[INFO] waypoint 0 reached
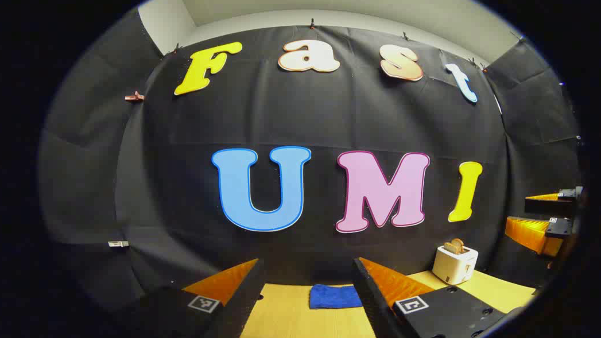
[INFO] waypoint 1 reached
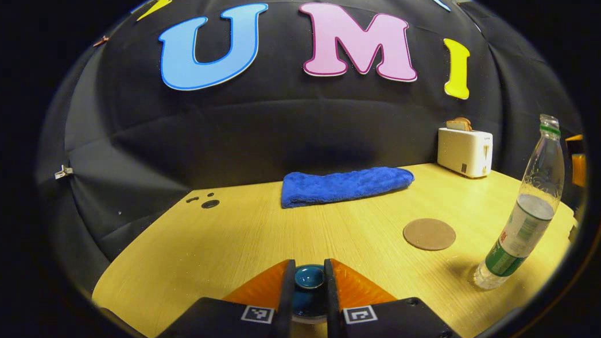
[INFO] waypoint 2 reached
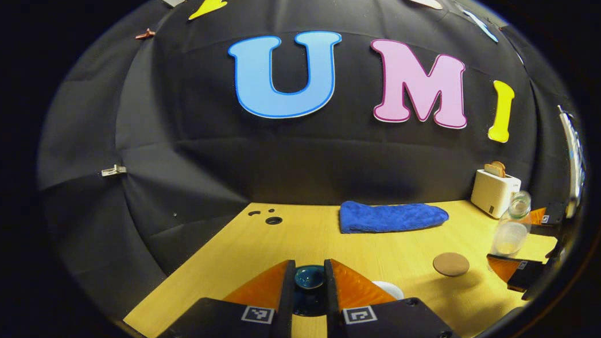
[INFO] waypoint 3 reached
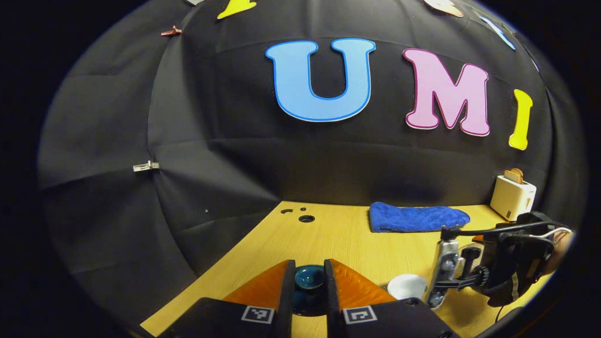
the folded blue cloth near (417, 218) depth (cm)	53.2
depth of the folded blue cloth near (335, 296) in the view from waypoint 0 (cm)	56.4
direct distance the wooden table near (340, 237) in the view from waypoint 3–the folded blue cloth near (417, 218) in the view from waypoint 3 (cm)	29.4
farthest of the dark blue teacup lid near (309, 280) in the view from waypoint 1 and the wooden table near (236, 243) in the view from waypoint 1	wooden table
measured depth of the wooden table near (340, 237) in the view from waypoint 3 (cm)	50.6
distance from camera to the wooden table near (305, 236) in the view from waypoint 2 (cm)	49.9
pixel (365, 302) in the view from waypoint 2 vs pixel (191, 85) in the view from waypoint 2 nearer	pixel (365, 302) in the view from waypoint 2
